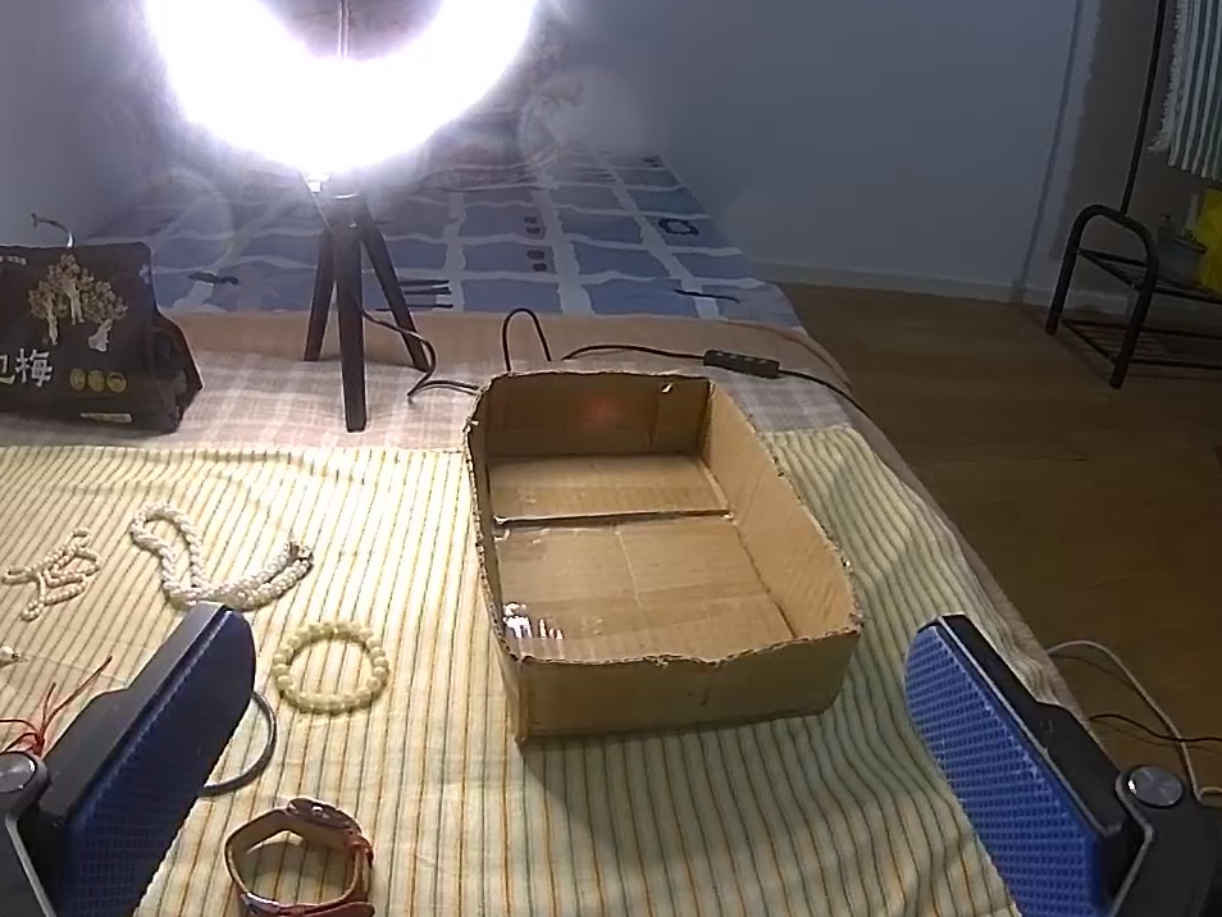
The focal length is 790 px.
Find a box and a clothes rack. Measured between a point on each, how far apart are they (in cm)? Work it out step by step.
Box: pixel (664, 578), depth: about 44.7 cm
Clothes rack: pixel (1190, 347), depth: about 184.6 cm
Gap across the image: about 182.1 cm
Depth gap = 184.6 - 44.7 = 139.9 cm
Straight-line distance = sqrt(gap across the image^2 + depth gap^2) = sqrt(182.1^2 + 139.9^2) = 229.6 cm
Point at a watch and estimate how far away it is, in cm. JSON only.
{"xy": [314, 821], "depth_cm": 27.2}
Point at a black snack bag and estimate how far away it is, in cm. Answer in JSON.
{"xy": [44, 329], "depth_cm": 52.1}
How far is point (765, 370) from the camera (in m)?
0.713
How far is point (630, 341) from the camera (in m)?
0.765
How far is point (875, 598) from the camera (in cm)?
44.0
